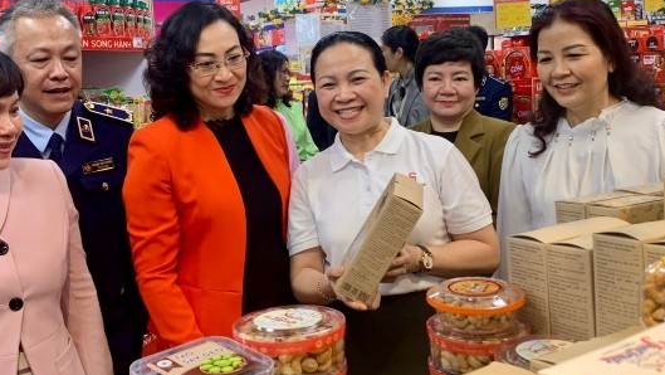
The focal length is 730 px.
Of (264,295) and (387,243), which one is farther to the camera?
(264,295)

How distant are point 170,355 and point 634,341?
2.58 ft

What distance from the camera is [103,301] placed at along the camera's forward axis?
2270 millimetres

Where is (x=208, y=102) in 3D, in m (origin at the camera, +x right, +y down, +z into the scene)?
(-0.36, -0.25, 2.11)

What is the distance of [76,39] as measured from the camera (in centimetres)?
224

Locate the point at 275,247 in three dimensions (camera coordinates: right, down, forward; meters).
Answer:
(-0.17, 0.18, 2.20)

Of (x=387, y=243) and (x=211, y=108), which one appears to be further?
(x=211, y=108)

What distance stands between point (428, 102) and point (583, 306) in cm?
186

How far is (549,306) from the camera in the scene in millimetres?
1554

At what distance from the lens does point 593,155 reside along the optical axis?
236cm

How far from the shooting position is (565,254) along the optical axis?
4.96 ft

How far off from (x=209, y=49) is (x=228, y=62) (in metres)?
0.07

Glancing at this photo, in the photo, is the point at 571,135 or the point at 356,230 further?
the point at 571,135

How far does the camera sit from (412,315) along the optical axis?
6.82 ft

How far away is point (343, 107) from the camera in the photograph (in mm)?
2083

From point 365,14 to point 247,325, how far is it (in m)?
6.73

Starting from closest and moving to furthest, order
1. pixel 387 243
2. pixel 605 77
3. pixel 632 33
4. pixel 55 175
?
pixel 387 243 < pixel 55 175 < pixel 605 77 < pixel 632 33

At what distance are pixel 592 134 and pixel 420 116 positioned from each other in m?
2.19

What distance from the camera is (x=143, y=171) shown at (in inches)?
80.3

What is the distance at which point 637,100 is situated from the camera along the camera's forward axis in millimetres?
2413

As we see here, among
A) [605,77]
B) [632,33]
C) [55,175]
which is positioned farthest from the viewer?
[632,33]

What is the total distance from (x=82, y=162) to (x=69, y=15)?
0.47 meters

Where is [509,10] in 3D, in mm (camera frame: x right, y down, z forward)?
(1692, -1689, 6943)
